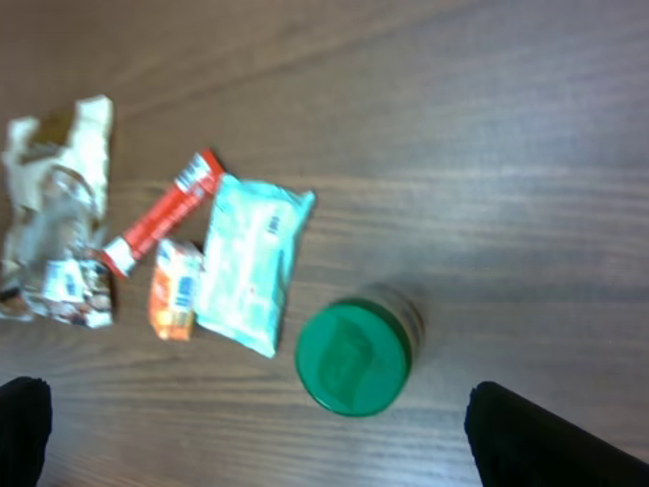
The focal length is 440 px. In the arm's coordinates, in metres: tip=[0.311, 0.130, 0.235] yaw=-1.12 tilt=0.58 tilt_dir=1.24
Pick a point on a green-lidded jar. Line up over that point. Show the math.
Green-lidded jar: pixel (361, 337)
Going straight down, the gripper lands at: (404, 280)
Error right in the image ≈ -0.012 m
Error up in the image ≈ -0.024 m
Image right, in the arm's axes = (cos(yaw), sin(yaw)) = (cos(-1.12), sin(-1.12)) = (0.436, -0.900)
Image up, in the arm's axes = (-sin(yaw), cos(yaw)) = (0.900, 0.436)
Move = error right × image right + error up × image up = -0.012 × (0.436, -0.900) + (-0.024) × (0.900, 0.436) = (-0.027, 0.000) m
New position = tip + move = (0.311, 0.130) + (-0.027, 0.000) = (0.284, 0.130) m
Distance to move = √((-0.027)² + 0.000²) = 0.027 m
Lined up before the move (within 0.02 m)? 0.027 ≥ 0.02, so no
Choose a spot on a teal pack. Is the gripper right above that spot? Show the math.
Teal pack: pixel (258, 211)
Going straight down, the gripper lands at: (404, 280)
Error right in the image ≈ -0.108 m
Error up in the image ≈ 0.050 m
Image right, in the arm's axes = (cos(yaw), sin(yaw)) = (cos(-1.12), sin(-1.12)) = (0.436, -0.900)
Image up, in the arm's axes = (-sin(yaw), cos(yaw)) = (0.900, 0.436)
Move = error right × image right + error up × image up = -0.108 × (0.436, -0.900) + 0.050 × (0.900, 0.436) = (-0.002, 0.119) m
New position = tip + move = (0.311, 0.130) + (-0.002, 0.119) = (0.309, 0.249) m
Distance to move = √((-0.002)² + 0.119²) = 0.119 m
Lined up (within 0.02 m)? 0.119 ≥ 0.02, so no
